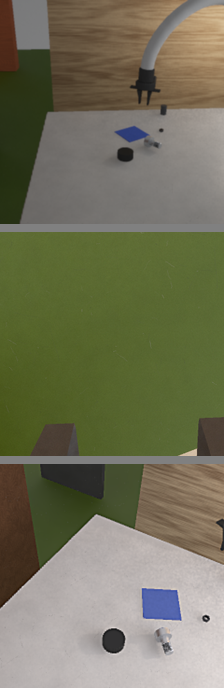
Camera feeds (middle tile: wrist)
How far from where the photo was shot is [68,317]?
76.6cm

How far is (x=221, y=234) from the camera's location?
0.681 m

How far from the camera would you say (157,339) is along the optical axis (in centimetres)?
77.3

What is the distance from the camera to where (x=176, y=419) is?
2.790 feet

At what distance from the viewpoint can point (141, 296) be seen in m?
0.738

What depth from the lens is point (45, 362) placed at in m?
0.811

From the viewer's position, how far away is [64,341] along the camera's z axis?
2.585 ft
